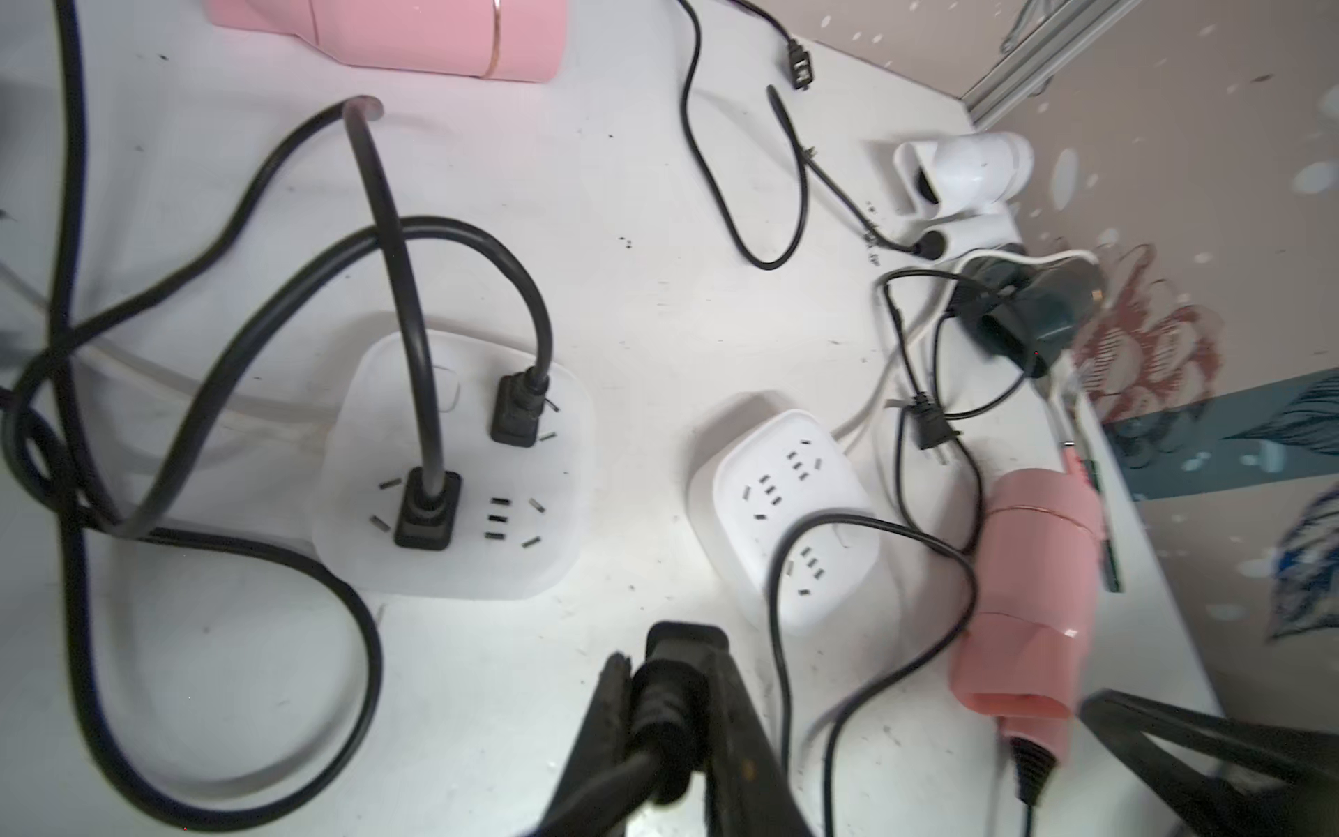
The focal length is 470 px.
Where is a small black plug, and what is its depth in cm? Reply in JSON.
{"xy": [425, 521], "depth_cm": 16.8}
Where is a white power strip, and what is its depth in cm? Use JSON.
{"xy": [783, 475], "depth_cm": 25.5}
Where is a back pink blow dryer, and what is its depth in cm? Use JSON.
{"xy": [490, 39], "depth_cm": 24.1}
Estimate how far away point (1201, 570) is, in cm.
49.6
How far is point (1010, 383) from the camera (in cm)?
45.2
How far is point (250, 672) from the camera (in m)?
0.163
